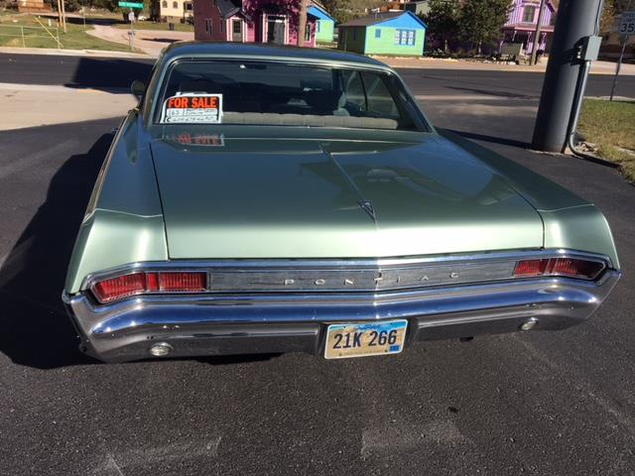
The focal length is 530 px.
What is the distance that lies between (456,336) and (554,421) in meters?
0.70

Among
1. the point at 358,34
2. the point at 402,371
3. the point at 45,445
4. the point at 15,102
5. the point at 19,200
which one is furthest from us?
the point at 358,34

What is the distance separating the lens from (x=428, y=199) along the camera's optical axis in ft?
7.46

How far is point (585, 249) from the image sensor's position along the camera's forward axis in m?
2.33

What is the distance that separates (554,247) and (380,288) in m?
0.79

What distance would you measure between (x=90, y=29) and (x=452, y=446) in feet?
193

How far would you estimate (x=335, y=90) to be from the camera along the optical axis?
3.61 metres

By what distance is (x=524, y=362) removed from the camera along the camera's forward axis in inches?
118

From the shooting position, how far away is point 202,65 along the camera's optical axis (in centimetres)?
332

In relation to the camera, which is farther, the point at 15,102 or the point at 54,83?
the point at 54,83

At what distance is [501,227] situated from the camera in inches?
86.9

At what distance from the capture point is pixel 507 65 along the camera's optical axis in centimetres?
3806

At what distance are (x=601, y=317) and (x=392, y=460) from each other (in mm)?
2091

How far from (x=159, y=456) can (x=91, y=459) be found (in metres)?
0.27

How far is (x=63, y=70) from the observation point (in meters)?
18.3

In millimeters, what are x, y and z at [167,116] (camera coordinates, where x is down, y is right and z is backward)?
(-701, -868, -3059)

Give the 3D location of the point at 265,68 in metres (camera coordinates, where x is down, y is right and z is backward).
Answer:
(-1.08, -0.33, -3.40)

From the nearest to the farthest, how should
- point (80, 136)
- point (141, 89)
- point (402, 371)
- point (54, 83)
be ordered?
point (402, 371), point (141, 89), point (80, 136), point (54, 83)

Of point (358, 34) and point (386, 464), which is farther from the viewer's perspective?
point (358, 34)

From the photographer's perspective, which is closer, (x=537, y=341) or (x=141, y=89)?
(x=537, y=341)

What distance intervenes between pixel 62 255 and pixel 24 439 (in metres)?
2.03

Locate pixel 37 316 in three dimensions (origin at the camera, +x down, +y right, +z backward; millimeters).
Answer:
(470, -1670, -3158)

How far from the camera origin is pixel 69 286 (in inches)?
74.6
